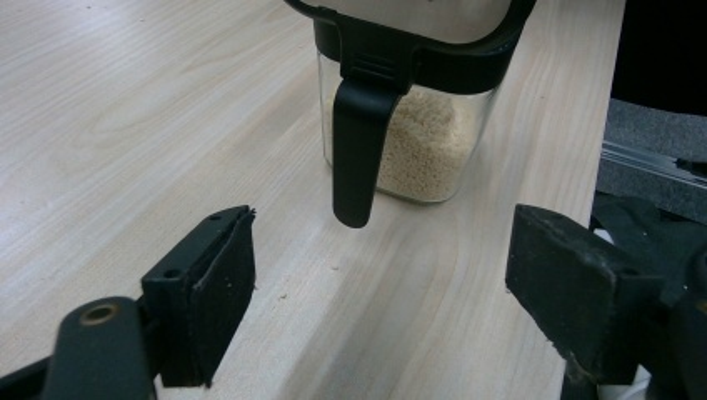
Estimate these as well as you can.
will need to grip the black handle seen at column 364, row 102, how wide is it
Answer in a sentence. From the image, the width of the black handle seen at column 364, row 102 is estimated at 1.7 centimeters.
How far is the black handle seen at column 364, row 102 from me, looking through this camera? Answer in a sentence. The depth of the black handle seen at column 364, row 102 is 11.2 centimeters.
